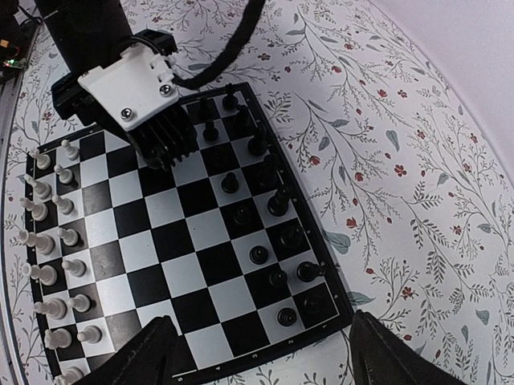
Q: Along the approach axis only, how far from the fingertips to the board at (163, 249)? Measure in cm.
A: 11.6
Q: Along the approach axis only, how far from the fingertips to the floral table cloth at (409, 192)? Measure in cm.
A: 19.5
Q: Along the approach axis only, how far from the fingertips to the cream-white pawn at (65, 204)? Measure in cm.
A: 12.8
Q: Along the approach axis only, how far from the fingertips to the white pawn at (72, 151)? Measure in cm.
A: 17.4
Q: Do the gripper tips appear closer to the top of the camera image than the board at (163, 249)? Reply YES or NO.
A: NO
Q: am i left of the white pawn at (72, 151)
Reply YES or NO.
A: NO
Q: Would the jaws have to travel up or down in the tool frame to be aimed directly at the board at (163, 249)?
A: down
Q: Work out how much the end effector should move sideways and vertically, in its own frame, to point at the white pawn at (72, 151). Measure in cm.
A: left: 19.5, then up: 2.1
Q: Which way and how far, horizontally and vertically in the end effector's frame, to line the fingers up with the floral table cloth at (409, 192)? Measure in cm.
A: right: 17.7, then down: 3.6
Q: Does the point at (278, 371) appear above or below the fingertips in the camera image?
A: below
